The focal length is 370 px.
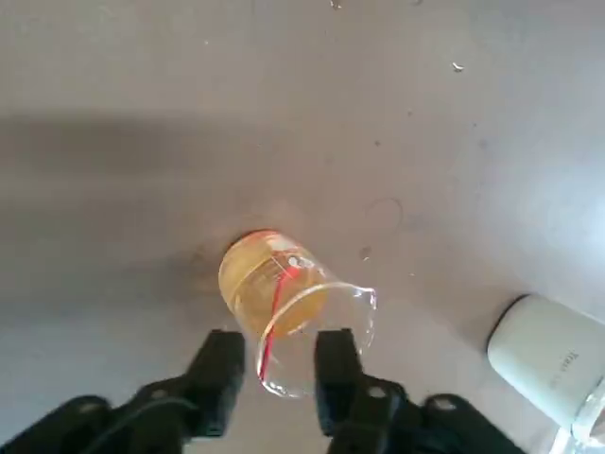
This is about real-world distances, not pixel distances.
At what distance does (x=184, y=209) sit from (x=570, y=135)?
1.374 feet

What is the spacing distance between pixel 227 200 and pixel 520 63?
11.55 inches

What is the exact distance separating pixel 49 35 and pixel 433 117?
0.268 m

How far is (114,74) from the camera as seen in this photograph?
20.0 centimetres

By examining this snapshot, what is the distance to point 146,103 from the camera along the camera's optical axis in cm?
21.1

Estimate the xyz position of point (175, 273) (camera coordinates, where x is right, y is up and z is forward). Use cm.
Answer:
(-9.2, -3.0, 25.7)

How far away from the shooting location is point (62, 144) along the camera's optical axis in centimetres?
20.1

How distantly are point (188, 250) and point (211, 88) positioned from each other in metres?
0.108

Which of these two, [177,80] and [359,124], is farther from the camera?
[359,124]

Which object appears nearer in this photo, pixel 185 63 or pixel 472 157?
pixel 185 63

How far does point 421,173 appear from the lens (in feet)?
1.067

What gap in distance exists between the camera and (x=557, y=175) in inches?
16.55

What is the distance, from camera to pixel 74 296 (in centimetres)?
23.2

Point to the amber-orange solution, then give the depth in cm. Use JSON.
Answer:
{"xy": [260, 278], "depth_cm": 22.3}

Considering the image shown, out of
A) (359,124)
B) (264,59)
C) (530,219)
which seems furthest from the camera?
(530,219)

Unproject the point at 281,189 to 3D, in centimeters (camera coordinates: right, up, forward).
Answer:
(-1.8, 3.0, 27.0)

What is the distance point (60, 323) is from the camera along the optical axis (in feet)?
0.770

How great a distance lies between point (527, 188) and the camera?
1.327 ft
